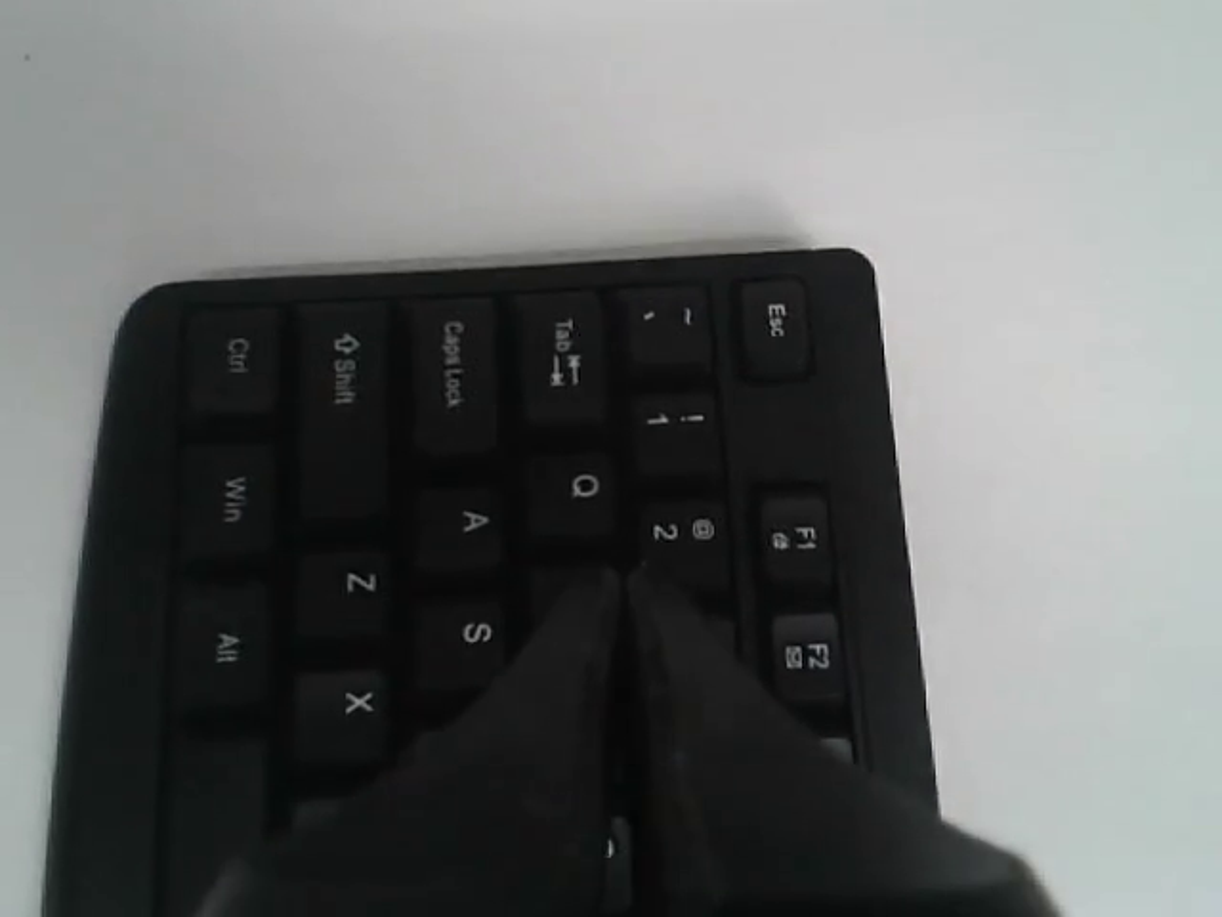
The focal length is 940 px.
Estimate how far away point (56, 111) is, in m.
0.19
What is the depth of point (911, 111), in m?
0.19
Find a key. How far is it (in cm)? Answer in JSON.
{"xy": [340, 449], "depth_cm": 15.8}
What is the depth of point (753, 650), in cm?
15.2
